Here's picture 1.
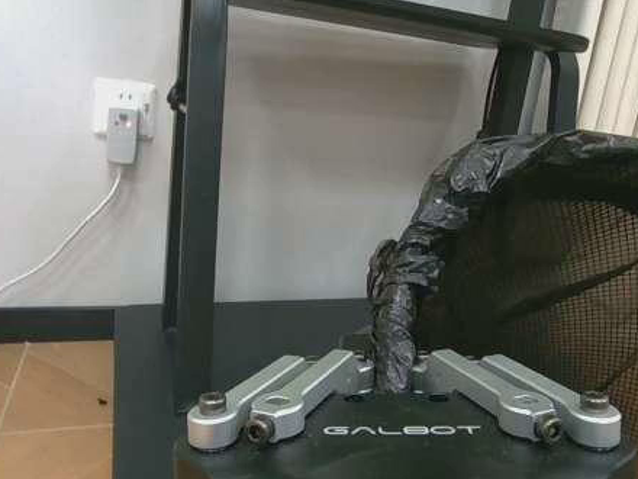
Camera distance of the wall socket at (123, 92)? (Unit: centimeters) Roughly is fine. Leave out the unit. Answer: 88
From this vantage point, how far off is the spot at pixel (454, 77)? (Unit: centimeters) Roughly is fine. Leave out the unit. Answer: 102
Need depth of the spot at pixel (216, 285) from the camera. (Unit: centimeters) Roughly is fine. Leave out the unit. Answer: 103
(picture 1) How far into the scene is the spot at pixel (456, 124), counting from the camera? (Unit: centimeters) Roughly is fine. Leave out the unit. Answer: 106
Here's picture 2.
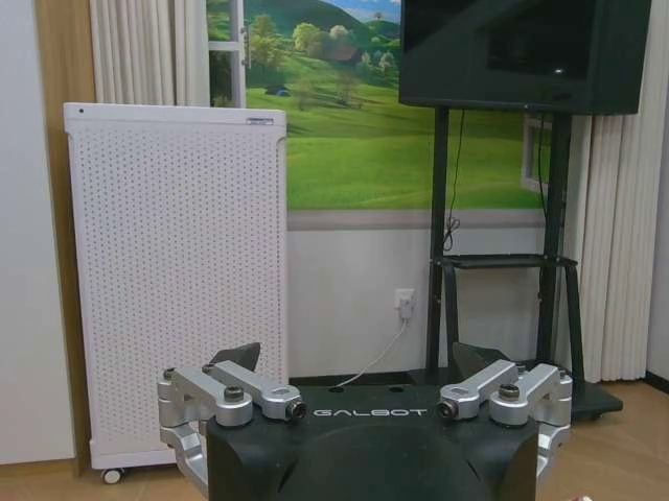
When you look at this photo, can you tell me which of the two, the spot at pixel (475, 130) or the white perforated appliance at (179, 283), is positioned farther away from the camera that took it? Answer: spot at pixel (475, 130)
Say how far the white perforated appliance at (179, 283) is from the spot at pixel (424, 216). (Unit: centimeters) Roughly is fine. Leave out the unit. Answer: 105
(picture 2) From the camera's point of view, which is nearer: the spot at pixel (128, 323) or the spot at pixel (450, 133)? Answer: spot at pixel (128, 323)
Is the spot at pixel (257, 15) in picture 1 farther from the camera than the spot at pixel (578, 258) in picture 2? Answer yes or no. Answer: No
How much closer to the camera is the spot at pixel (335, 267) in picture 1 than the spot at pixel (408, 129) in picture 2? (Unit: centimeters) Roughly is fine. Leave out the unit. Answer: 60
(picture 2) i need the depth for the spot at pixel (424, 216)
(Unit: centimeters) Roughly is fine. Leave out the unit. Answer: 176
